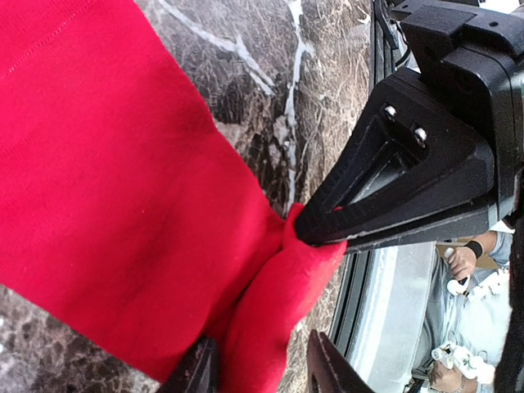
Please report the left/right offset of the red fabric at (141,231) from the gripper. Measure in mm. Return JSON. Count right as positive.
=> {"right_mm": -34}
In the wrist camera's image, what's the vertical gap between the red fabric and the gripper's pointing direction, in mm? Return JSON. Use signs: + is down.
=> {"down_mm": -46}
